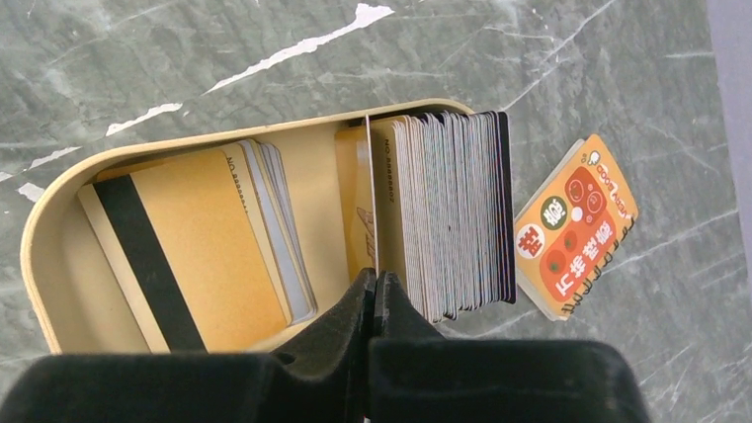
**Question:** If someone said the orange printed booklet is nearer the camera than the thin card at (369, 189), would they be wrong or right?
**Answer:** Wrong.

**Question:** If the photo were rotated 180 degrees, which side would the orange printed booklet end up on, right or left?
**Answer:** Left.

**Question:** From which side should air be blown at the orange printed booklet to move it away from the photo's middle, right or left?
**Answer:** Left.

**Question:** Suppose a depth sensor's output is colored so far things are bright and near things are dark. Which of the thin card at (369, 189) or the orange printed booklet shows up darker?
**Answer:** The thin card.

